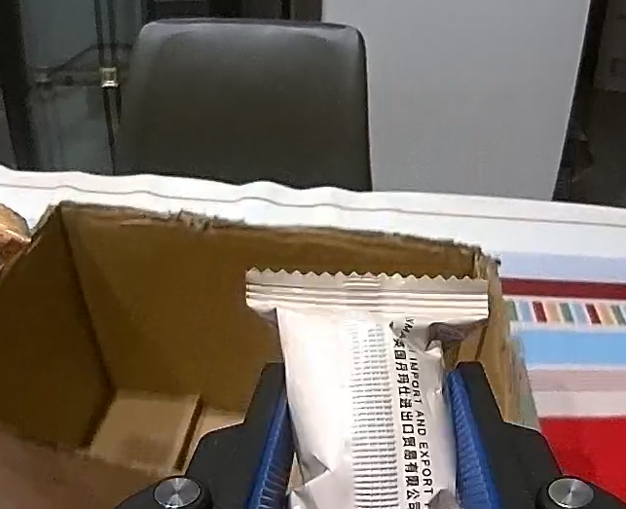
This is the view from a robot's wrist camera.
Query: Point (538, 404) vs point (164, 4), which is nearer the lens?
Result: Point (538, 404)
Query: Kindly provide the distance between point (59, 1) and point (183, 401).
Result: 1.416 m
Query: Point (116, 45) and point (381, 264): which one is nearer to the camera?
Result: Point (381, 264)
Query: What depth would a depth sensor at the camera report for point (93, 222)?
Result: 0.311 m
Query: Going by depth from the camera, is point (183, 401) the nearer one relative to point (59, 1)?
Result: Yep
